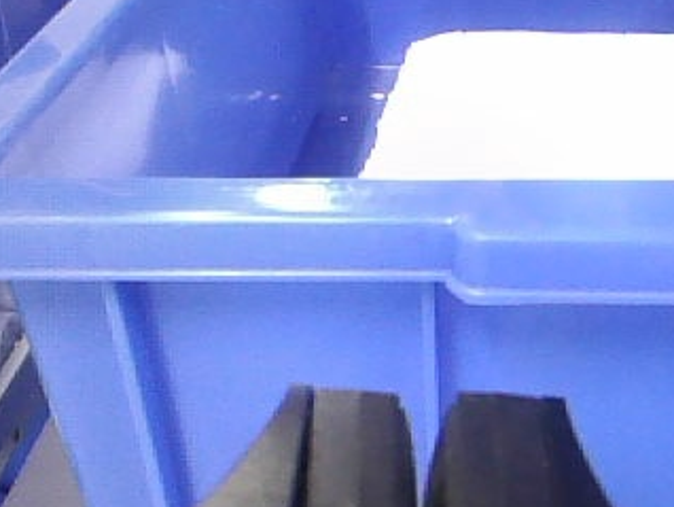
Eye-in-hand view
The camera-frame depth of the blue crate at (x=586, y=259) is 18.8 centimeters.
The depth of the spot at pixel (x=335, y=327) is 22.8 centimeters.
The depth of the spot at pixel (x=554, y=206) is 19.4 centimeters.
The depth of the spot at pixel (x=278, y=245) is 20.1 centimeters.
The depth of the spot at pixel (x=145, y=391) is 24.2 centimeters.
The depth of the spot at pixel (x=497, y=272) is 19.2 centimeters.
